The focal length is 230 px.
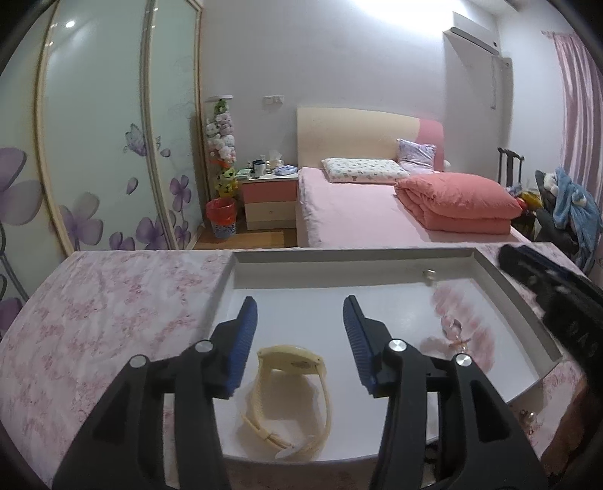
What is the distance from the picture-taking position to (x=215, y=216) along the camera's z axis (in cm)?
176.8

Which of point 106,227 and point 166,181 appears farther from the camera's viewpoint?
point 166,181

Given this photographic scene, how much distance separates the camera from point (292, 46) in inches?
58.51

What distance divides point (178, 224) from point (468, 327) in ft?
5.640

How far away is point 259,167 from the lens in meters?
1.844

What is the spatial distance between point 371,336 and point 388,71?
2.396 meters

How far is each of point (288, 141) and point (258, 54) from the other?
912 millimetres

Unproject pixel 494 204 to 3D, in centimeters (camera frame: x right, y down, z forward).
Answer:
(104.4, -22.7, 90.7)

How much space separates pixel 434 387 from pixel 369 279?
201mm

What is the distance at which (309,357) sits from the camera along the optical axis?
13.7 cm

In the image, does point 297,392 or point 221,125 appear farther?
point 221,125

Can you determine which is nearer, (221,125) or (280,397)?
(280,397)

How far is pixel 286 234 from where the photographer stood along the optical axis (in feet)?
6.296

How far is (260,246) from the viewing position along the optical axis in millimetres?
1758

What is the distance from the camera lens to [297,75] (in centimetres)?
163.7

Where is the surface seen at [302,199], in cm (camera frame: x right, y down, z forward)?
(1.3, -29.7, 147.4)

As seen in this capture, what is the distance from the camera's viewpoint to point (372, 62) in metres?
1.560

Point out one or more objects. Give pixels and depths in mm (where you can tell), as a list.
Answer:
- shallow white tray (415, 258): 264 mm
- bracelet (460, 332)
- cream wristwatch (290, 392): 149 mm
